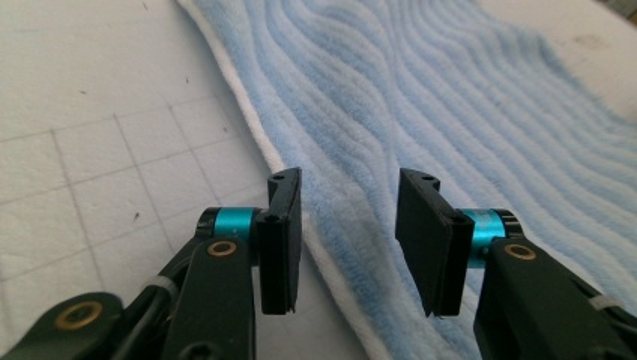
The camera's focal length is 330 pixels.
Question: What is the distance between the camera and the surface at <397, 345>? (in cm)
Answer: Approximately 8.5 cm

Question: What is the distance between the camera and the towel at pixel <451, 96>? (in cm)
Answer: Approximately 19.1 cm

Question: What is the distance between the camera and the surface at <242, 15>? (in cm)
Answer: Approximately 16.3 cm

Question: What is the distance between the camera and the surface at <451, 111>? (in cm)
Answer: Approximately 18.3 cm

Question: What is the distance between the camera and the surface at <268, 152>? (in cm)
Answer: Approximately 12.4 cm

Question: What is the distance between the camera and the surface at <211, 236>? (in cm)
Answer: Approximately 7.6 cm

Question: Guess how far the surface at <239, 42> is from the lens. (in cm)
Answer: Approximately 15.3 cm

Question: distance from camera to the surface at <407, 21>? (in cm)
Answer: Approximately 22.4 cm

